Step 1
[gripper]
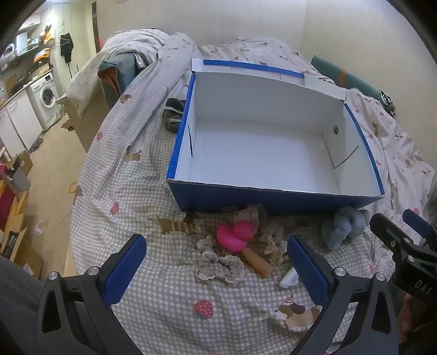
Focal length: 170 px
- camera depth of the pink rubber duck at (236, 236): 21.5 centimeters.
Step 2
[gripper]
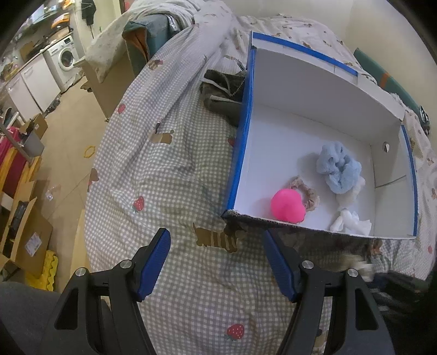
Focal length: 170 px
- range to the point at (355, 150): 26.8 centimeters.
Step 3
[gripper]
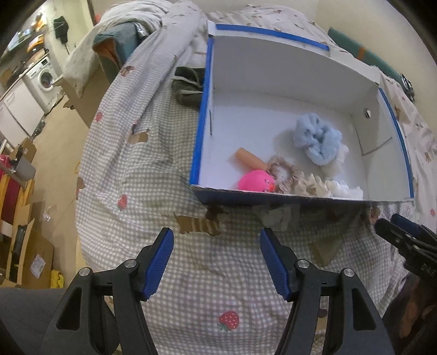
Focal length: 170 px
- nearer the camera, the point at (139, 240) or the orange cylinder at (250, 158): The point at (139, 240).
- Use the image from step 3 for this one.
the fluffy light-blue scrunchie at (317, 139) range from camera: 22.7 centimeters.
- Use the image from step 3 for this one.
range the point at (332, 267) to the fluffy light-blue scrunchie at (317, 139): 19.7 centimeters.
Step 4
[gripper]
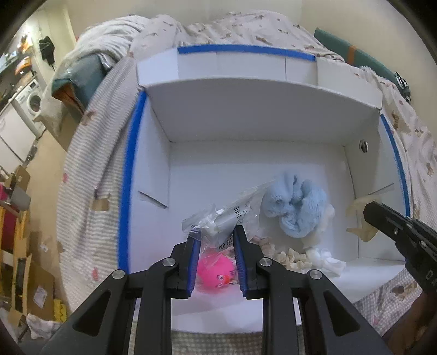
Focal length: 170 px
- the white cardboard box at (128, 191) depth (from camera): 12.7 centimeters.
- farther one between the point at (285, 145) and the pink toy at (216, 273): The point at (285, 145).
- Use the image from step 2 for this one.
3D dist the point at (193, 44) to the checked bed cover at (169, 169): 39.9 centimeters.
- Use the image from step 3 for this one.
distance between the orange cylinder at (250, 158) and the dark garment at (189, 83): 23.7 centimeters.
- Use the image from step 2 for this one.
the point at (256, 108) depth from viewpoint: 28.6 centimeters.
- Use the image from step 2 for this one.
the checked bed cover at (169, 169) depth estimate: 25.7 centimeters.
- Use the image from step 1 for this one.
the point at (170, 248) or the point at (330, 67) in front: The point at (170, 248).
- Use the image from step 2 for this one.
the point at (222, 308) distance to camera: 15.7 centimeters.
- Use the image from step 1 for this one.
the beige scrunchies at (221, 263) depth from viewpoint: 21.1 centimeters.
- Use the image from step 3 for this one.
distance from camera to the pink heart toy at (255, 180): 20.6 centimeters.
